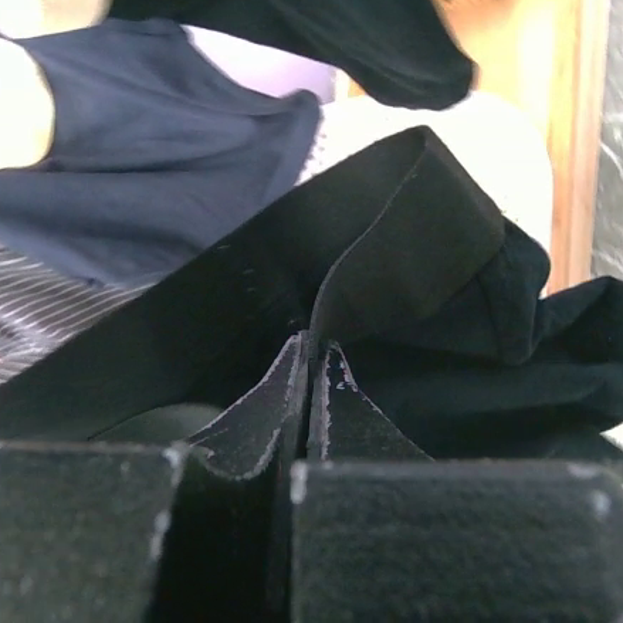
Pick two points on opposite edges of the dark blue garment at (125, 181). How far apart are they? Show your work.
True size ≈ 16.1 cm
Endpoints: (80, 277), (189, 46)
Size in the image = sqrt((189 - 80)^2 + (277 - 46)^2) = 255 px
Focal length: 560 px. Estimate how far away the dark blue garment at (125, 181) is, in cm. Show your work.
Distance from the camera = focal length * true size / size in the image = 560 * 16.1 / 255 = 35.4 cm
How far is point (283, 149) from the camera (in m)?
0.418
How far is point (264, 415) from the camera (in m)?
0.093
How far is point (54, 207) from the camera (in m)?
0.355
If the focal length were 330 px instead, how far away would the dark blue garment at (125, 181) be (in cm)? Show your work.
Distance from the camera = focal length * true size / size in the image = 330 * 16.1 / 255 = 20.8 cm
